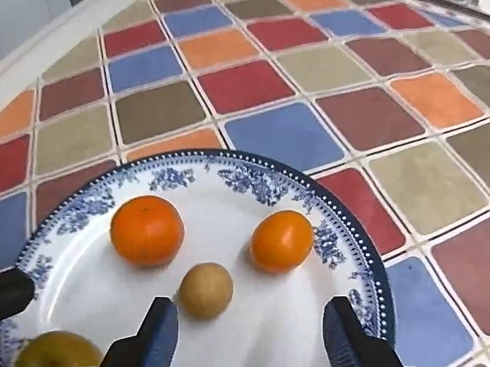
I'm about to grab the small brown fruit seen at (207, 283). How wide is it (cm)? 2.6 cm.
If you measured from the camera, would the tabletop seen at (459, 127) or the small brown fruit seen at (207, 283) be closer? The small brown fruit.
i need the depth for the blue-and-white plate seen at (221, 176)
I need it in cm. 23.4 cm.
